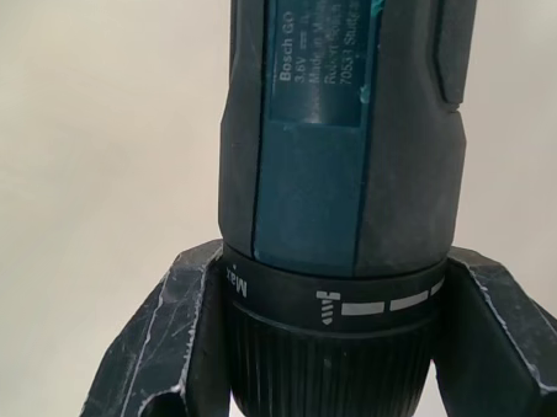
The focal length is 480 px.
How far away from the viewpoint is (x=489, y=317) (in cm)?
6.8

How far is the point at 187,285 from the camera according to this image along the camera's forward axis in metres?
0.075

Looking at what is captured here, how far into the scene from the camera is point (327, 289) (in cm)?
6.8

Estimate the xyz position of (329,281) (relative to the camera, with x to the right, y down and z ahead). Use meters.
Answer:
(0.007, 0.010, 0.068)

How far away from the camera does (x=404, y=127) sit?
6.3cm

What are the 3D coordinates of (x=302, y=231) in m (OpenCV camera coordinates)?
(0.003, 0.003, 0.067)

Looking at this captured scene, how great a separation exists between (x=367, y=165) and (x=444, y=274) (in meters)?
0.027

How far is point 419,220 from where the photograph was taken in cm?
6.8

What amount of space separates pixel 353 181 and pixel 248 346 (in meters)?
0.033

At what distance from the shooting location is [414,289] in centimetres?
7.1

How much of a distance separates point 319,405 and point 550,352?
0.035 m

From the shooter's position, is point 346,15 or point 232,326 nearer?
point 346,15

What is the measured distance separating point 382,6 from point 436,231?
0.032 metres

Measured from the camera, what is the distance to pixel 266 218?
6.9cm

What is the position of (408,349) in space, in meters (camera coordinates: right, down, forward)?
(0.020, 0.022, 0.076)

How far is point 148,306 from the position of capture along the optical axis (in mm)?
72

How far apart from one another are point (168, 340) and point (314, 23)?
0.149ft

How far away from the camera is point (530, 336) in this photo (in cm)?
6.4
